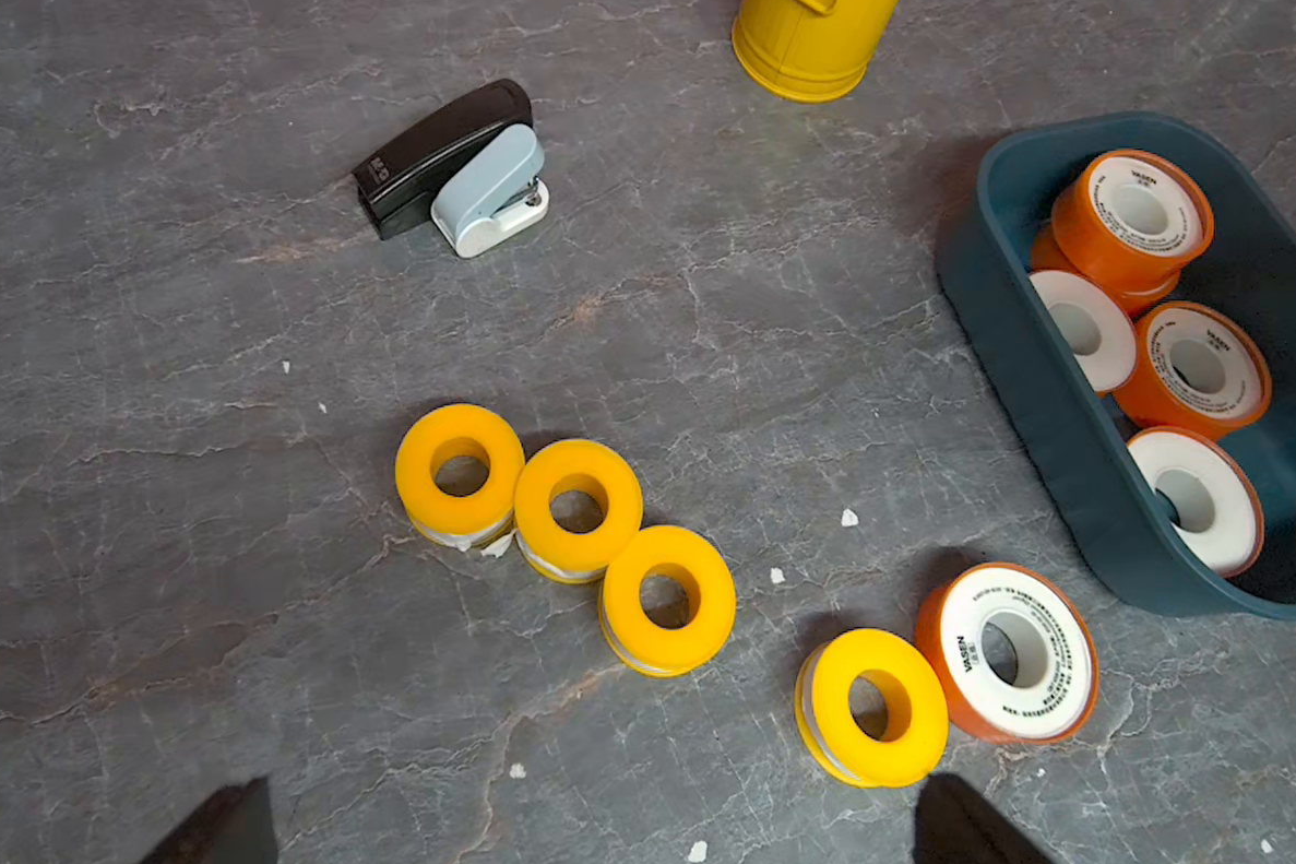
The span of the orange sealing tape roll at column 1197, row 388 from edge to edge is 77 mm.
